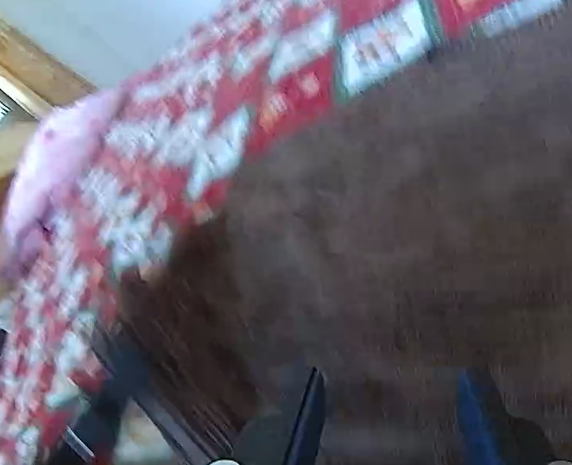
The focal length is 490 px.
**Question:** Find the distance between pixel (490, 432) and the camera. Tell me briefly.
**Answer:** Maybe 8.2 cm.

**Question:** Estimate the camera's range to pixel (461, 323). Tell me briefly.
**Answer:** About 16.0 cm from the camera.

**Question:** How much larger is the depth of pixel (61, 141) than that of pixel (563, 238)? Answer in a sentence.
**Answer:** I'd say 126.3 cm.

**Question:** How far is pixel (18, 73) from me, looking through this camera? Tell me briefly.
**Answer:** Around 174.0 cm.

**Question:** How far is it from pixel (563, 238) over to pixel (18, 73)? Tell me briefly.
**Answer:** 212.7 cm or so.

